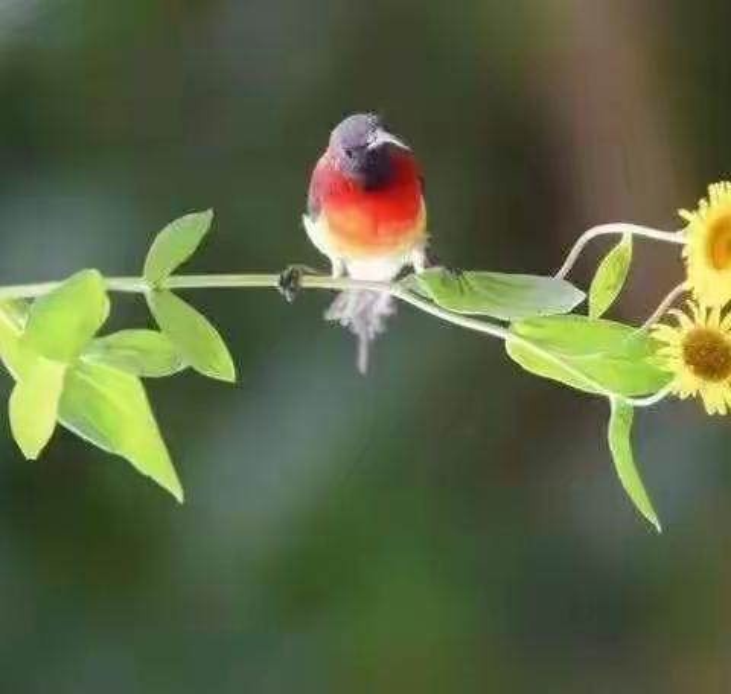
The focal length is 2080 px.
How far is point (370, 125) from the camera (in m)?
0.66
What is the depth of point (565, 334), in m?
0.63
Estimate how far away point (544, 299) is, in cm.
61.6
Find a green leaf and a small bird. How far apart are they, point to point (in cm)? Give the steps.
Green leaf: at (498, 292), depth: about 61.9 cm
Small bird: at (367, 221), depth: about 66.3 cm
Offset across the image: about 4.6 cm
Depth offset = 66.3 - 61.9 = 4.4 cm
Distance = sqrt(offset across the image^2 + depth offset^2) = sqrt(4.6^2 + 4.4^2) = 6.4 cm
